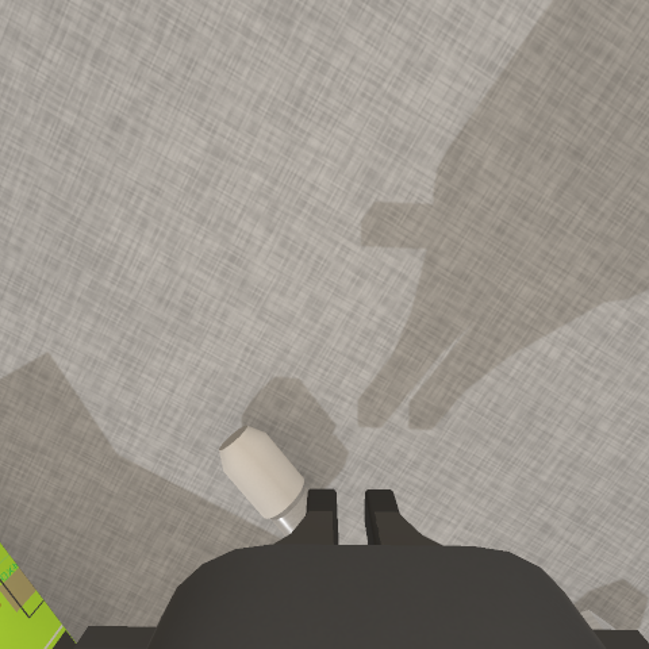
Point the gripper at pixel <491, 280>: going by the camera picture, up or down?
Up
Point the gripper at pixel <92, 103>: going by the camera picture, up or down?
Up
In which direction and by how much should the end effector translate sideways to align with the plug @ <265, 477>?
Left 0.030 m
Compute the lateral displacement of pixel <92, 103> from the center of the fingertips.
Left 0.090 m
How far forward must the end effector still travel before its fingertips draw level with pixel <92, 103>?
~0.019 m
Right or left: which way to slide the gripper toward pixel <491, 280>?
Right
